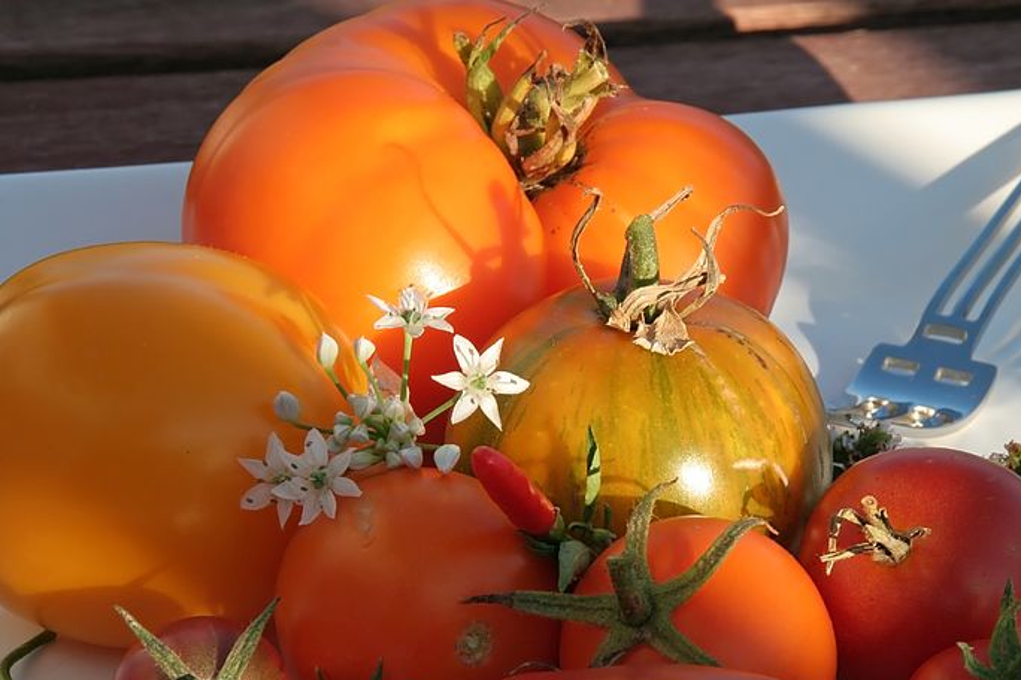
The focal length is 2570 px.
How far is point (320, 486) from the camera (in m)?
0.443
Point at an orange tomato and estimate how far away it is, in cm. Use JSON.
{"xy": [411, 592], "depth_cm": 43.6}
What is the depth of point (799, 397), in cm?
47.6
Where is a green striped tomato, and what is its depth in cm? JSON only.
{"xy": [663, 413], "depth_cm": 45.5}
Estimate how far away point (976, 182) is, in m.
0.637
